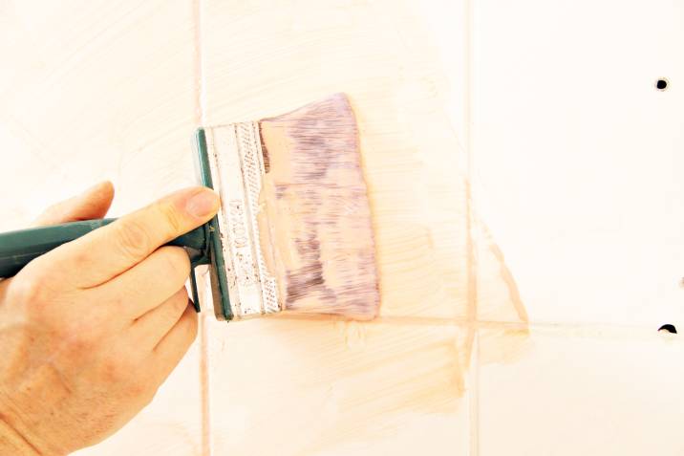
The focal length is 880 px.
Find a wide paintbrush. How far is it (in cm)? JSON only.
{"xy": [296, 214], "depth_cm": 46.5}
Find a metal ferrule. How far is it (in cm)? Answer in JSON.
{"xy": [241, 216], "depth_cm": 44.9}
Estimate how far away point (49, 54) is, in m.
0.54
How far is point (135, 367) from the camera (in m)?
0.42
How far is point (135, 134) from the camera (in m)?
0.53
